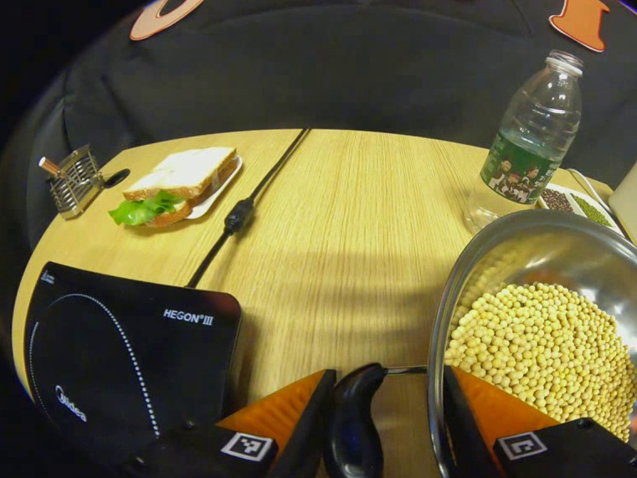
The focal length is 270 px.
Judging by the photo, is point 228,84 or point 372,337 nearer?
point 372,337

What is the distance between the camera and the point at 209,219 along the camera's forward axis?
0.870ft

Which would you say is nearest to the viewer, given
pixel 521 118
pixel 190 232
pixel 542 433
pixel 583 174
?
pixel 542 433

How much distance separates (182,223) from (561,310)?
1.246 feet

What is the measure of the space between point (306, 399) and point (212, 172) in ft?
0.858

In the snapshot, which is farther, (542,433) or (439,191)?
(439,191)

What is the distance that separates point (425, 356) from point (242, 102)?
0.459 meters

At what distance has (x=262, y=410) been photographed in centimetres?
9.3

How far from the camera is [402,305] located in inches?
7.25

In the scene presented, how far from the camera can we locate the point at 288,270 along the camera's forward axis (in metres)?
0.215

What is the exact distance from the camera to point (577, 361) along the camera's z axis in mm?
105

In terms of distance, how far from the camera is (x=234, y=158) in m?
0.326

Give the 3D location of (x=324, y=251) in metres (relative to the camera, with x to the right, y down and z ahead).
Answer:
(0.005, 0.012, 0.228)

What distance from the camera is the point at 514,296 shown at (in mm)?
159

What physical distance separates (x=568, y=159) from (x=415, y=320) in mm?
473

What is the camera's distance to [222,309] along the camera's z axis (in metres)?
0.142

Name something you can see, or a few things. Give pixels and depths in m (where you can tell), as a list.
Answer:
- steel pot (576, 256): 0.140 m
- black induction cooktop (123, 356)
- wooden desk (341, 240): 0.235 m
- sandwich (181, 182): 0.243 m

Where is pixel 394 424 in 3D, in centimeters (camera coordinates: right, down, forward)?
(3.9, 13.0, 12.1)
